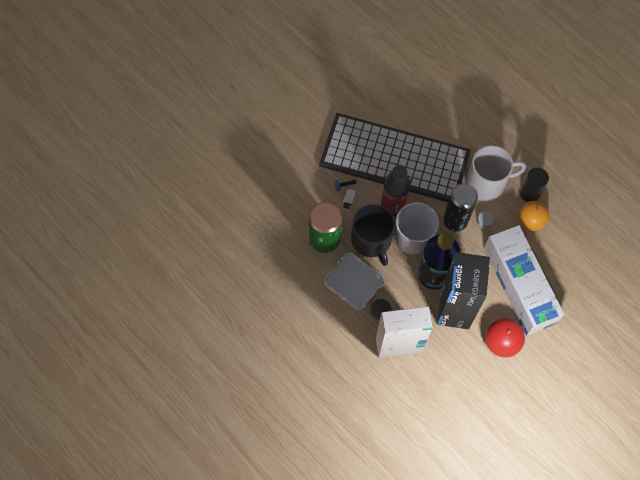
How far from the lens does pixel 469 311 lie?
1.90 m

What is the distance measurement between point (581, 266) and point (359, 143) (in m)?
0.53

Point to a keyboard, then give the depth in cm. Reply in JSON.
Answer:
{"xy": [391, 148], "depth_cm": 212.9}

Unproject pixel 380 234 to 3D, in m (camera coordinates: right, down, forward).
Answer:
(0.126, -0.011, 2.072)

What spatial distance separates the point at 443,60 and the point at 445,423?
2.664 ft

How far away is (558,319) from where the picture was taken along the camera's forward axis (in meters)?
1.97

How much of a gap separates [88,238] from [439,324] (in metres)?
0.74

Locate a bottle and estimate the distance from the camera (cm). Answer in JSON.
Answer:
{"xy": [437, 260], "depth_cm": 189.9}

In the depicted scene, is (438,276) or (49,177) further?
(49,177)

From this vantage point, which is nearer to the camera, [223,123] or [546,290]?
[546,290]

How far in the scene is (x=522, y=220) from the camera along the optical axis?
80.73 inches

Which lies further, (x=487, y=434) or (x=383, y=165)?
(x=383, y=165)

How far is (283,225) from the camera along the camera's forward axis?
208.1cm

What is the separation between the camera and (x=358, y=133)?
7.024 ft

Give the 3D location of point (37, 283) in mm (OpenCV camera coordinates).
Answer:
(-575, 89, 2031)

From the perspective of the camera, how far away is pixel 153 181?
2.12 metres

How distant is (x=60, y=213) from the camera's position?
6.846ft

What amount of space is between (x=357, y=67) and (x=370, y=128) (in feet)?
0.54

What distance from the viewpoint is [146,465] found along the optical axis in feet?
6.24
